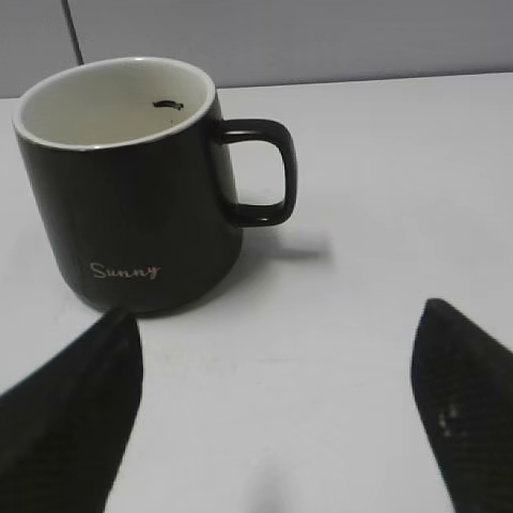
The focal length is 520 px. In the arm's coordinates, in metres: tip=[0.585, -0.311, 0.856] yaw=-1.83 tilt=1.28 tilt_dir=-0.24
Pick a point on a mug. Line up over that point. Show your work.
Mug: pixel (134, 187)
Where the gripper would land: (290, 501)
Gap right in the picture ~ -0.054 m
Gap up in the picture ~ 0.085 m
Picture right, in the arm's axes = (cos(yaw), sin(yaw)) = (cos(-1.83), sin(-1.83)) = (-0.256, -0.967)
Picture up, in the arm's axes = (-sin(yaw), cos(yaw)) = (0.967, -0.256)
Move = gap right * picture right + gap up * picture up = -0.054 * (-0.256, -0.967) + 0.085 * (0.967, -0.256) = (0.096, 0.030) m
Target = tip + move = (0.585, -0.311) + (0.096, 0.030) = (0.681, -0.281) m
Length of the move = sqrt(0.096**2 + 0.030**2) = 0.101 m
Lined up to begin with (within 0.02 m)? 0.101 >= 0.02, so no
